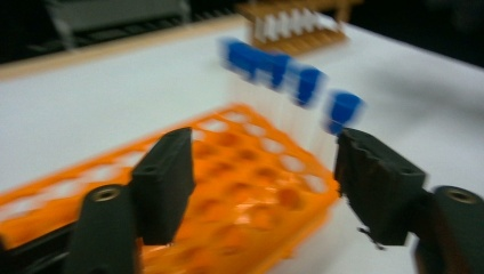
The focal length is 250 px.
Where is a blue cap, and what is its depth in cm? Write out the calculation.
Location: (309, 74)
Edges: (298, 105), (313, 67)
Size in the image = √((313 − 298)² + (105 − 67)²) = 41 px
Actual size ≈ 2.3 cm
Distance = focal length × actual size ÷ size in the image = 250 × 2.3 ÷ 41 = 14.0 cm
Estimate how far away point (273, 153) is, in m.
0.188
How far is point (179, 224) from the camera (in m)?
0.083
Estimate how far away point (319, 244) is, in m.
0.187
